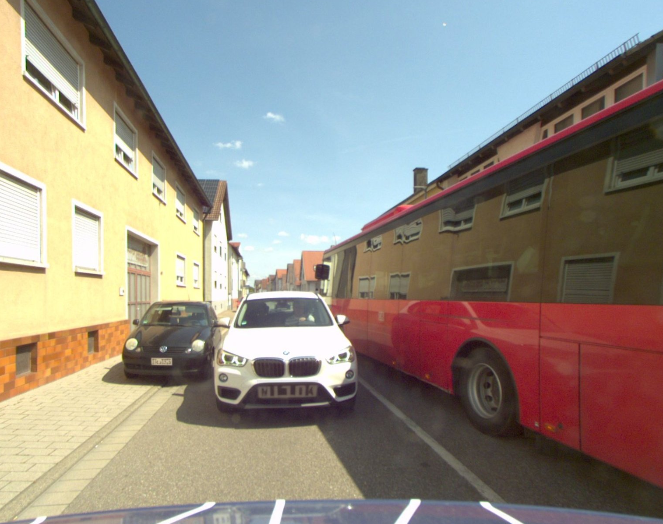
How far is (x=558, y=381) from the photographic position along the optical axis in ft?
11.1

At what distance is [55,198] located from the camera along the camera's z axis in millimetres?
6721

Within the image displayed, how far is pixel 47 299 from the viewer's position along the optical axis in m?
6.18

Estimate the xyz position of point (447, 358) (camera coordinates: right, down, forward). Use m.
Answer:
(1.39, 1.21, 5.06)

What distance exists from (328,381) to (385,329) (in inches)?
107

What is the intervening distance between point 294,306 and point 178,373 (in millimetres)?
2265

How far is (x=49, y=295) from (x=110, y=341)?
2760 millimetres

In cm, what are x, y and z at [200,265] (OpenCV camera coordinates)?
(-765, 22, 2220)

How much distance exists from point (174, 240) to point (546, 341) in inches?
583

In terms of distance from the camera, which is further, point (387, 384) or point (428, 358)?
point (387, 384)

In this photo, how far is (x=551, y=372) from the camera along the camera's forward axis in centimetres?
346

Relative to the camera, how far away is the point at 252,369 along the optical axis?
4.38m

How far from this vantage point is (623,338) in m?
2.90

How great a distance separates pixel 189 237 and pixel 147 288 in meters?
6.53

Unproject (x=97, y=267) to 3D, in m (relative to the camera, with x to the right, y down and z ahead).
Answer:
(-5.30, 0.11, 8.40)

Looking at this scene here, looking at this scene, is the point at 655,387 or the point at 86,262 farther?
the point at 86,262

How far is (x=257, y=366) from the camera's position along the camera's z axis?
14.5 ft

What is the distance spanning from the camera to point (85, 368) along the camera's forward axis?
24.3 ft

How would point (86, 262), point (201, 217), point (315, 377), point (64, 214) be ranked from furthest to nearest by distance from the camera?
point (201, 217) → point (86, 262) → point (64, 214) → point (315, 377)

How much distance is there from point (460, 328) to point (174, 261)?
1357 cm

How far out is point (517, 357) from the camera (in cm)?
384

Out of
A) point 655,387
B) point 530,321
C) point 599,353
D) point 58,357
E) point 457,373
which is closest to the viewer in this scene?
point 655,387
